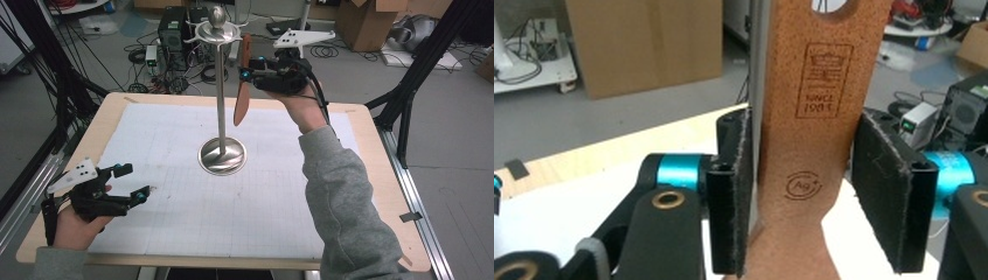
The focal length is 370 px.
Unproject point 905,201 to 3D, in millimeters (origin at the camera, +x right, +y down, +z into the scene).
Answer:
(32, 12, 71)

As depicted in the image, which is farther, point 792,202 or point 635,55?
point 635,55

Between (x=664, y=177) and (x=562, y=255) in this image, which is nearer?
(x=664, y=177)

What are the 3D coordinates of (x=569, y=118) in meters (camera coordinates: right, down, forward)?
(-0.824, -0.109, 1.833)

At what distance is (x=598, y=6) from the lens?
67.76 inches

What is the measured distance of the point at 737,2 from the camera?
238.2 centimetres

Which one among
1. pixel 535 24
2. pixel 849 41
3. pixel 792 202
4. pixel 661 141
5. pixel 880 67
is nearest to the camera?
pixel 849 41

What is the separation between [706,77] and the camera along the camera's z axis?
2160 millimetres

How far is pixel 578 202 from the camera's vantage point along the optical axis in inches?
20.86

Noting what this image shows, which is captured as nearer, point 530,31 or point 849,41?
point 849,41

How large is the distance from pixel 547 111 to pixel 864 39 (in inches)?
80.47

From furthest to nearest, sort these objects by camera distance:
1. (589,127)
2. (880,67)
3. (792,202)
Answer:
1. (880,67)
2. (589,127)
3. (792,202)

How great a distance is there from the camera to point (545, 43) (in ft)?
6.788

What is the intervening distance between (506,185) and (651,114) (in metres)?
1.326

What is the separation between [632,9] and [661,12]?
137 millimetres

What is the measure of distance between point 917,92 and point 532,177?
2.117 m

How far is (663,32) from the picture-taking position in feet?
6.233

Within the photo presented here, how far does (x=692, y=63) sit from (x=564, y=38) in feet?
2.792

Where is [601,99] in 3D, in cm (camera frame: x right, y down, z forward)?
(-72.2, -21.5, 196.9)

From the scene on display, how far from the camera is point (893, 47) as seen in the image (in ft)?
8.629

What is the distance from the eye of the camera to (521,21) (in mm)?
2309

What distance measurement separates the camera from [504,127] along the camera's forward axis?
1.758 m

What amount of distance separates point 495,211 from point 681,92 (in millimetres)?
1740
